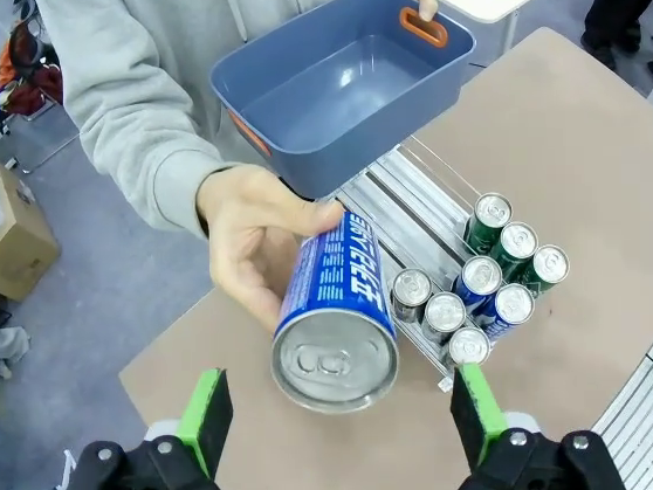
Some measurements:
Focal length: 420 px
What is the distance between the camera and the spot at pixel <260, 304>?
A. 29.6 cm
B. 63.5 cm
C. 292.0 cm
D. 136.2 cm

A

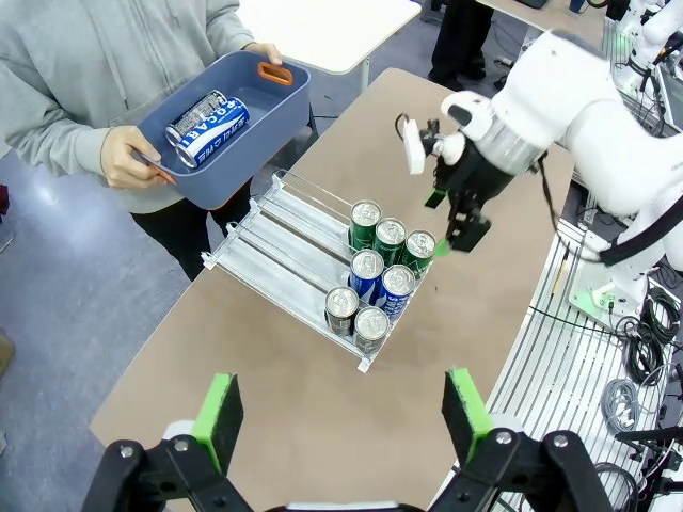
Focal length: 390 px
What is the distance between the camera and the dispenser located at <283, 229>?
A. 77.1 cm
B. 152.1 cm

A

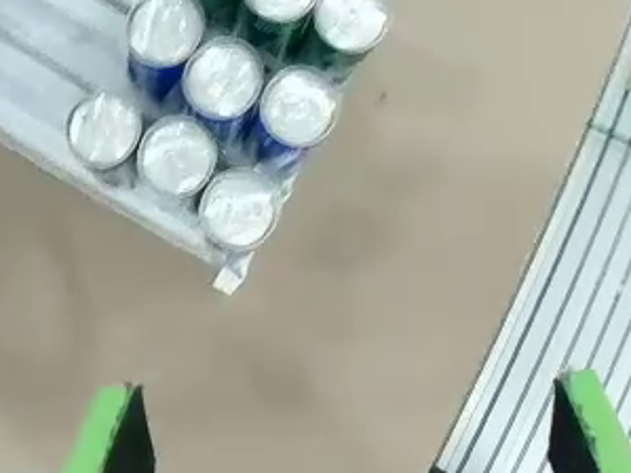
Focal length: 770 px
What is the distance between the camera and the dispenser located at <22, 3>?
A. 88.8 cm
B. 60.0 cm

B

